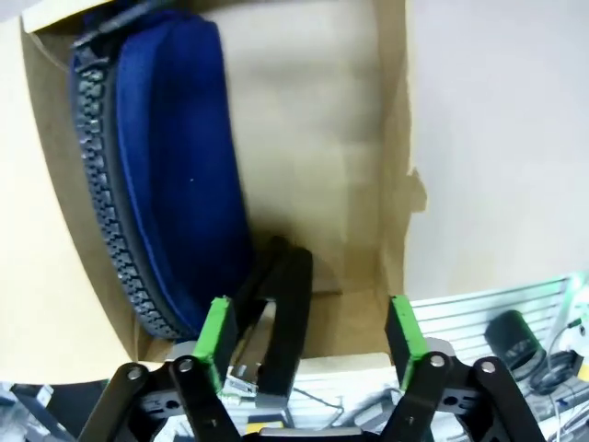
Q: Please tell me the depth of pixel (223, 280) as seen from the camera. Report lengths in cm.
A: Roughly 21.0 centimetres.
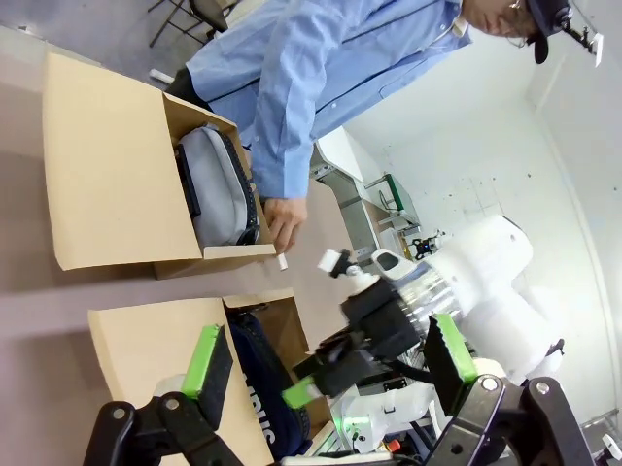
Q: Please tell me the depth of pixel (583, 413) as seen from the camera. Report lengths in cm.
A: Roughly 241.5 centimetres.
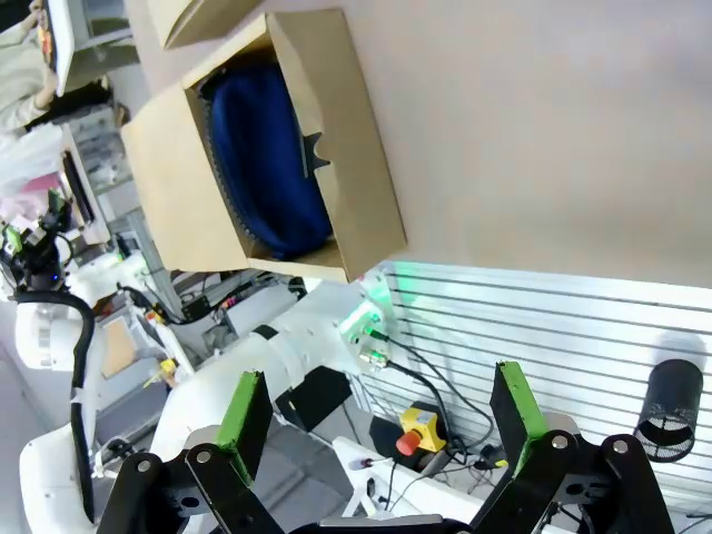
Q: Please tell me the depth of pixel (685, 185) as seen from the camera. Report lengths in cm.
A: Roughly 20.9 centimetres.
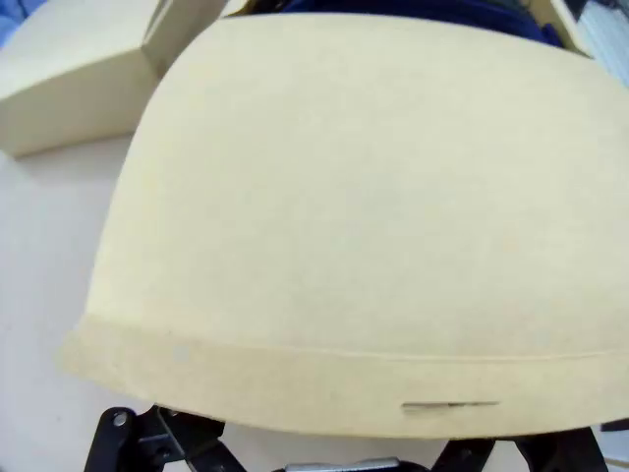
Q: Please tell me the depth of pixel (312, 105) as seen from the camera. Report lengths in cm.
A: Roughly 12.7 centimetres.
